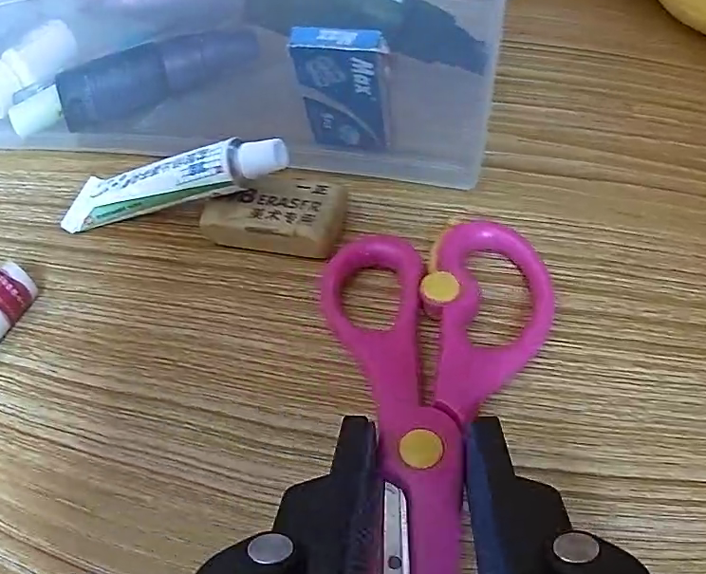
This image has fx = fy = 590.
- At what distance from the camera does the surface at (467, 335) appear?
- The surface at (467, 335) sits about 5.7 inches away.
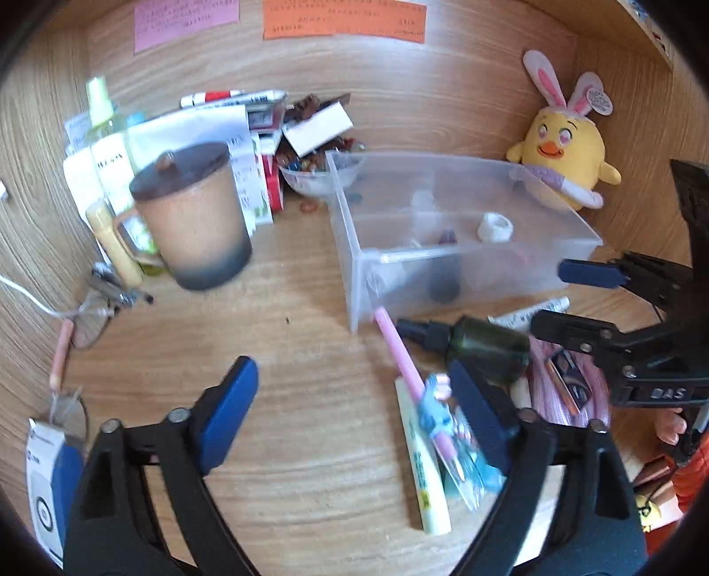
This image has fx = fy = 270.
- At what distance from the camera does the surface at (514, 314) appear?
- The surface at (514, 314) sits about 7.9 inches away.
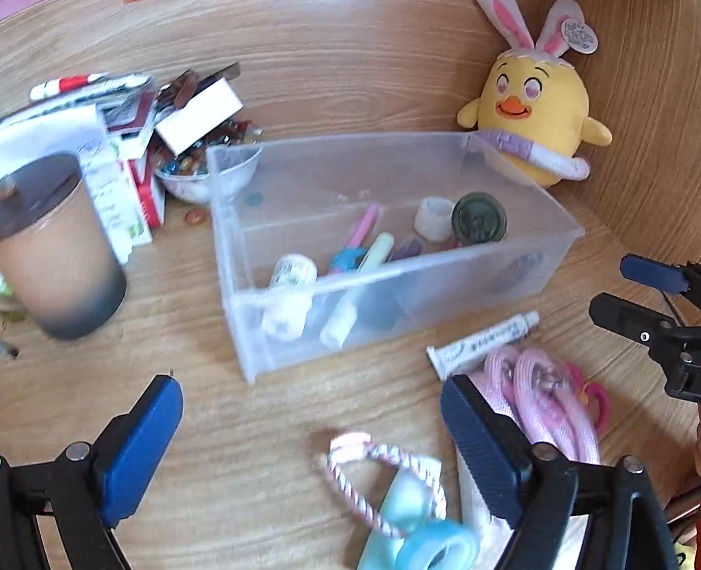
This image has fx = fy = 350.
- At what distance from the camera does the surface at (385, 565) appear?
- The surface at (385, 565) sits about 4.8 inches away.
